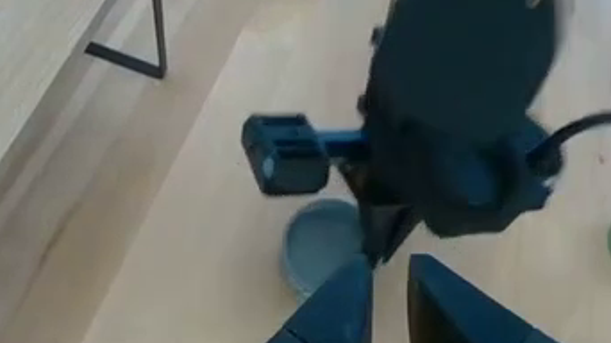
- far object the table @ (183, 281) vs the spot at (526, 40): the table @ (183, 281)
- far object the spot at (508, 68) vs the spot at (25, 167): the spot at (25, 167)
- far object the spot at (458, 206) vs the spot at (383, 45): the spot at (458, 206)
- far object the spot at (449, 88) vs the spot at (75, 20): the spot at (75, 20)
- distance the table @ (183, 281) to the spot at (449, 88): 26.6 centimetres
